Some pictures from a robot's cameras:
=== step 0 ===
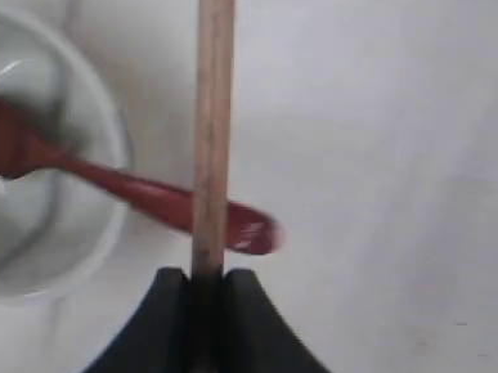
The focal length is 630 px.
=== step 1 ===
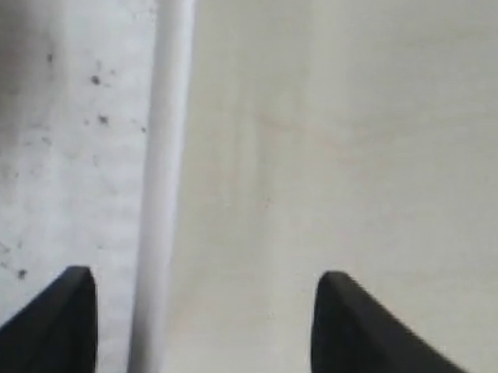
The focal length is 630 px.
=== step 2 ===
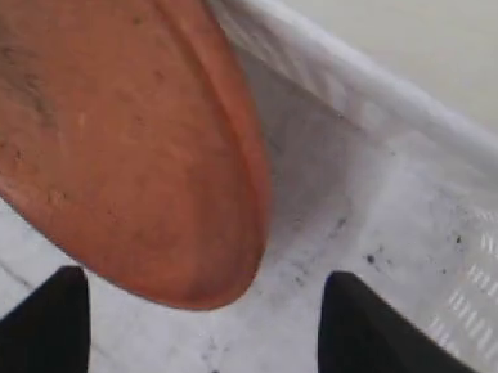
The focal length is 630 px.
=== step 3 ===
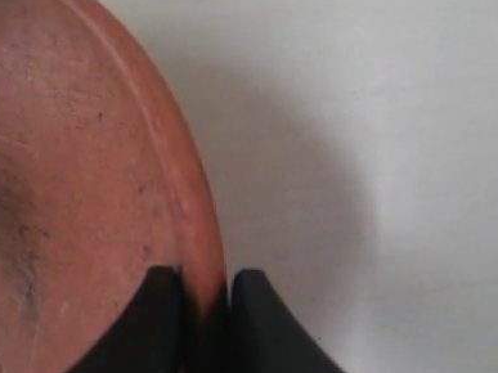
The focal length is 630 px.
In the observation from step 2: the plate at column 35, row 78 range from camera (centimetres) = 15
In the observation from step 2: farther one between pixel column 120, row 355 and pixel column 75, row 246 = pixel column 120, row 355
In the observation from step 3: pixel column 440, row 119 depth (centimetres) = 16
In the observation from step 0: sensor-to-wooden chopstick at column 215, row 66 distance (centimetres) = 10
